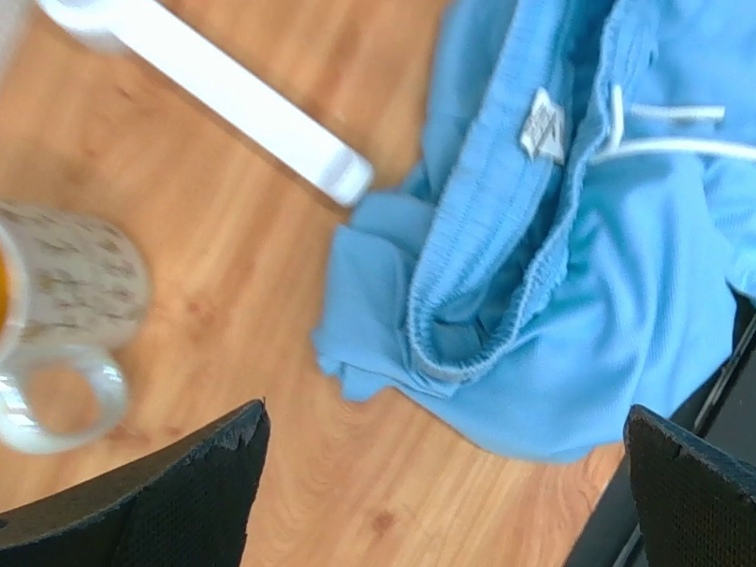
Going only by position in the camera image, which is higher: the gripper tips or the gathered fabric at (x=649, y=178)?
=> the gathered fabric at (x=649, y=178)
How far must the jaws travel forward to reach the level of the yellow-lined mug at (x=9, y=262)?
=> roughly 102 millimeters
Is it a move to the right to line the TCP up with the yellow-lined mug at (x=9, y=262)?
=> no
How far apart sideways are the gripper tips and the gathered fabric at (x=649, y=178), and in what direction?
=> right by 106 millimeters
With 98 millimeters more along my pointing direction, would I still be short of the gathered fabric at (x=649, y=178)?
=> yes
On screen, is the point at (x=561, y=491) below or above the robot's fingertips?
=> below
